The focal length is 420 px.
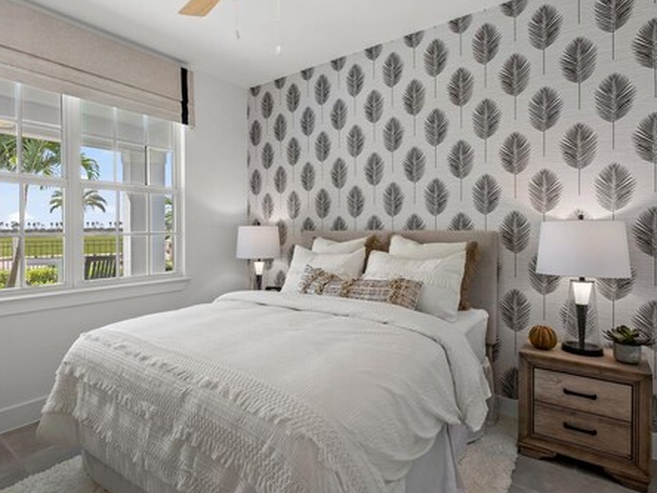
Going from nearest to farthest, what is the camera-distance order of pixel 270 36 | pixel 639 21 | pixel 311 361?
pixel 311 361
pixel 639 21
pixel 270 36

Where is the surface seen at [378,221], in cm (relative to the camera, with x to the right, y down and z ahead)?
(39, -21, 348)

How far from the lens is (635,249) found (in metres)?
2.52

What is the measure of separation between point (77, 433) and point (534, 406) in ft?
7.68

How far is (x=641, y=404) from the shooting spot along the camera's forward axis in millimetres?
2136

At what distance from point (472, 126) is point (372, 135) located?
0.80 metres

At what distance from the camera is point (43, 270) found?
2.77m

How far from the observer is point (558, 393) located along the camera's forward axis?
2.33 meters

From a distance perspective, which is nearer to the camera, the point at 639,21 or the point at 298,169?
the point at 639,21

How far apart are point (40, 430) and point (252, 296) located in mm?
1306

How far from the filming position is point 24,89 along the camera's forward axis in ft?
8.58

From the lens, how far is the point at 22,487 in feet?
6.26

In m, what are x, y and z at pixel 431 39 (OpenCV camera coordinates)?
(0.75, -1.54, 3.15)

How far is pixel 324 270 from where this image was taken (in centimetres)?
301

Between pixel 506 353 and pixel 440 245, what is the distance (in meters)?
0.85

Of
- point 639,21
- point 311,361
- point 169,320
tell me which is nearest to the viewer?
point 311,361

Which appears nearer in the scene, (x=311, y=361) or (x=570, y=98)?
(x=311, y=361)

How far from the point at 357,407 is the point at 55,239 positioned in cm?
258

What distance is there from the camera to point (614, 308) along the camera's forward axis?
258 centimetres

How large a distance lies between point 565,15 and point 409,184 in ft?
4.60

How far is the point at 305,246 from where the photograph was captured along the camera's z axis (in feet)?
12.3

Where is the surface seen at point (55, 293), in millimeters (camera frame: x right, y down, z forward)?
(-1885, 326, 2730)

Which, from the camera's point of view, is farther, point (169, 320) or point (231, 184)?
point (231, 184)
